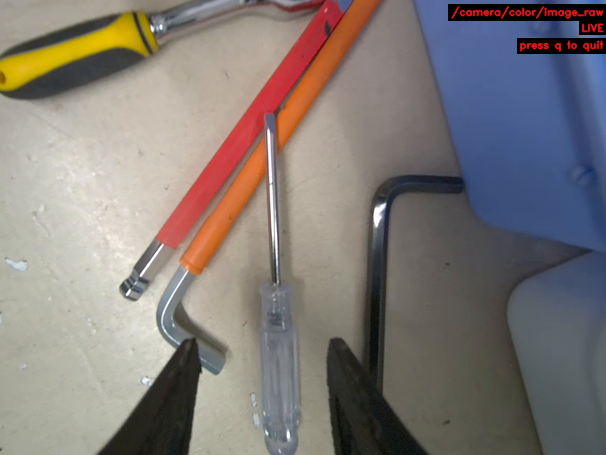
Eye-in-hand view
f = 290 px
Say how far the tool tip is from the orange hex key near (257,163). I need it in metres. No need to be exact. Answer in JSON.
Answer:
{"estimate_m": 0.07}
